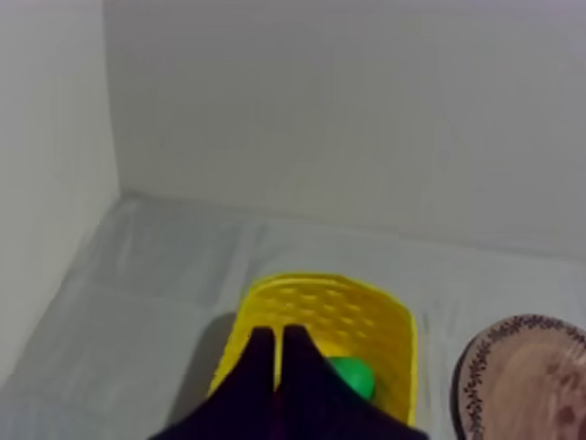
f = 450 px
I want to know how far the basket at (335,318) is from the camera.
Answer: 53.8 cm.
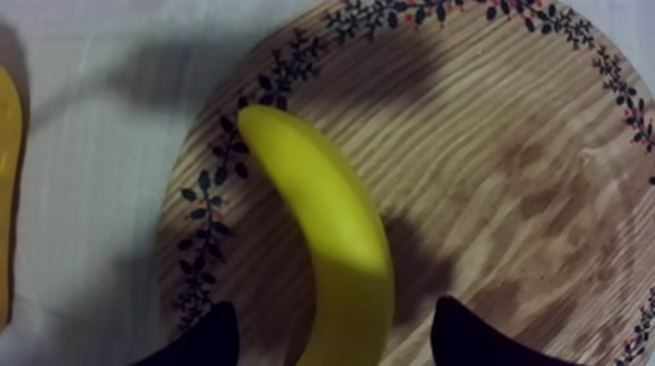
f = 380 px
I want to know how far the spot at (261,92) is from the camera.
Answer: 17.7 cm.
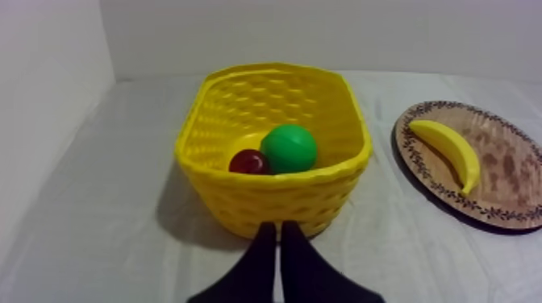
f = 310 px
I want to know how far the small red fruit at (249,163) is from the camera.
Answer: 35.0 cm.
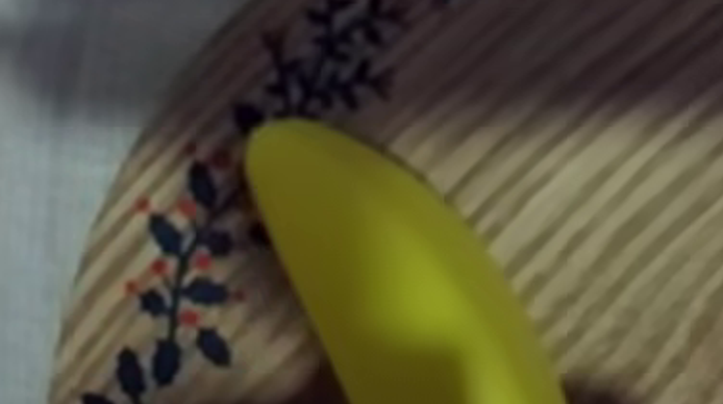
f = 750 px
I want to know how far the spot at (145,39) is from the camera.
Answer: 14.9 cm.
